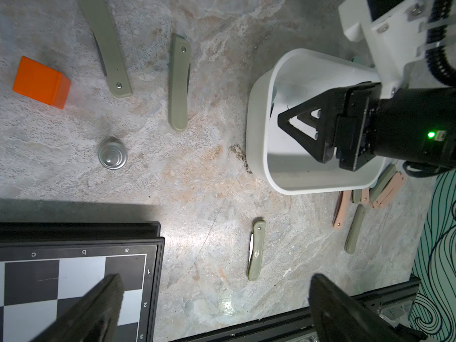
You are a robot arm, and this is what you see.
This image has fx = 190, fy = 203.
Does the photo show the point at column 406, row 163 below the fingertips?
nope
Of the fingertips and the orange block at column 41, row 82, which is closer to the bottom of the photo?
the fingertips
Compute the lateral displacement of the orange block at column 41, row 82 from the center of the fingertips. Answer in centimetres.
14.8 centimetres left
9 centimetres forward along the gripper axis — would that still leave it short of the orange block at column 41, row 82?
yep
